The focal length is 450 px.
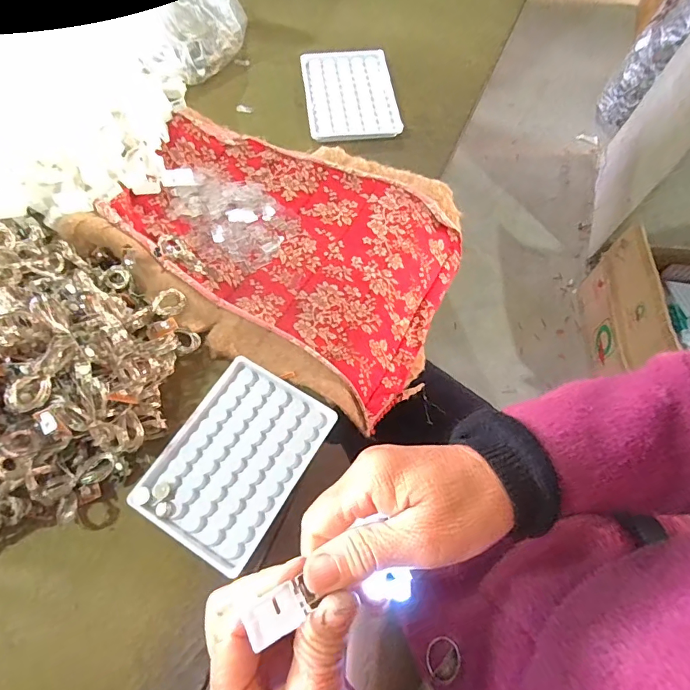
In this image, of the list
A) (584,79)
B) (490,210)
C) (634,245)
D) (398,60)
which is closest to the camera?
(398,60)

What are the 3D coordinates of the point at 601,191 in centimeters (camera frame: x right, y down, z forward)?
(75.3, -45.1, 132.1)

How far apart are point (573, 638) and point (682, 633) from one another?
62 mm

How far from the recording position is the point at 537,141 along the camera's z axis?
1.49m

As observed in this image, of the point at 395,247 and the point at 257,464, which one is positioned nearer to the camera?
the point at 257,464

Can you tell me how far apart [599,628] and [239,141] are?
0.47 meters

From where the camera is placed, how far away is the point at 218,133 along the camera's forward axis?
1.456 ft

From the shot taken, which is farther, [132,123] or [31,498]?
[132,123]

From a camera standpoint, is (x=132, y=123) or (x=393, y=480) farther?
(x=132, y=123)

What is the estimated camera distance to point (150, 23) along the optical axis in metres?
0.47

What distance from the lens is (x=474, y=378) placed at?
1.13 m

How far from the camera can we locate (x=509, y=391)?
1.09 m

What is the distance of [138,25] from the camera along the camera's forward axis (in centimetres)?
47.2

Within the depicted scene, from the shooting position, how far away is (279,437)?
1.097 ft

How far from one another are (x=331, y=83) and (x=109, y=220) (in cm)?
28.7

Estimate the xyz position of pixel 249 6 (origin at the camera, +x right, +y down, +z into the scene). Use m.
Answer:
(-0.121, -0.432, 0.573)

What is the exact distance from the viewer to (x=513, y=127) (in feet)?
4.96

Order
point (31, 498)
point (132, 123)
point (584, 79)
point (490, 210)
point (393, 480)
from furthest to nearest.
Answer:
point (584, 79)
point (490, 210)
point (132, 123)
point (31, 498)
point (393, 480)

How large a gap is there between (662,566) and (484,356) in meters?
0.94

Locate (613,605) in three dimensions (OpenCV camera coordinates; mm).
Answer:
(142, 138, 239)

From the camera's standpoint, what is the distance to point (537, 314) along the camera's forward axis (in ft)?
3.91

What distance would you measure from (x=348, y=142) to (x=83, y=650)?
469mm

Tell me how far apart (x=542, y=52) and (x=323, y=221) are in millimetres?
1791
